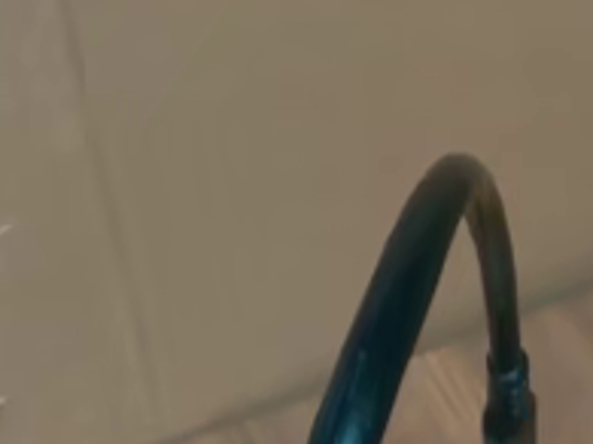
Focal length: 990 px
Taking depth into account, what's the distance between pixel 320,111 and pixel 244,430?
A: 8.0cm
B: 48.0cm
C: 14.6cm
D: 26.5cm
D
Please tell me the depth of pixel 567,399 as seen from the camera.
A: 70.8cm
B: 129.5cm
A
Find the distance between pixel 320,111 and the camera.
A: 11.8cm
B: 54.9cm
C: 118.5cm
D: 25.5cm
B
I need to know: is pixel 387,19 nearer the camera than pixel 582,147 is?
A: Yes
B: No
A
